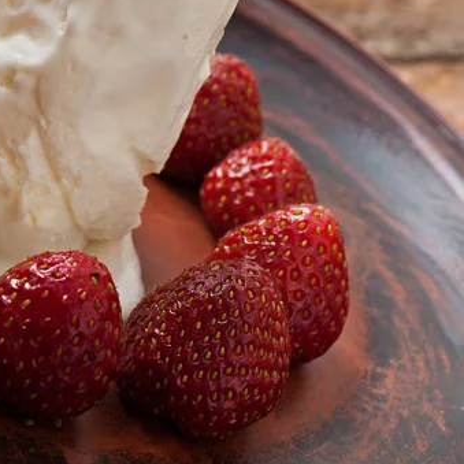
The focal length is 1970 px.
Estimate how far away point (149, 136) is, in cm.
32.0
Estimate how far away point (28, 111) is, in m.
0.315
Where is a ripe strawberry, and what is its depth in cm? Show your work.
Position in the image: (207, 349)
Edge pixels: (153, 414), (268, 274)
Apparent size = sqrt((268 - 153)^2 + (414 - 274)^2) = 181 px
Physical size: about 2.8 cm
Depth = focal length * physical size / apparent size = 1970 * 2.8 / 181 = 30.5 cm
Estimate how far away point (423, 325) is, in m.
0.360
